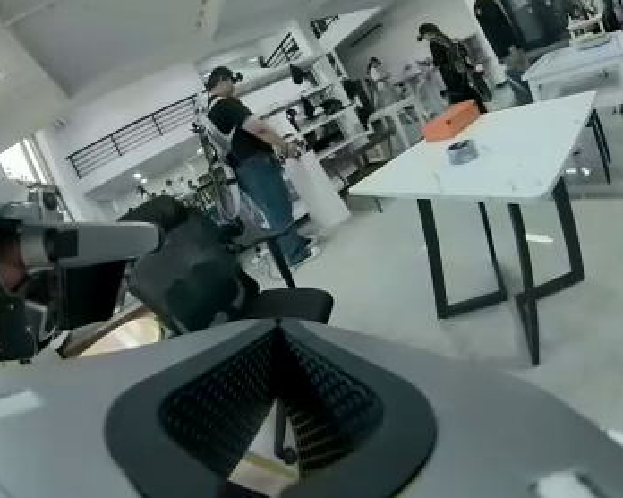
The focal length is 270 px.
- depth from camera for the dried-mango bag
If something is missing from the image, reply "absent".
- absent
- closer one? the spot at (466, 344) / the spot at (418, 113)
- That would be the spot at (466, 344).
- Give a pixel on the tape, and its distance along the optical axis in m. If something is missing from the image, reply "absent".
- (464, 151), 0.69 m
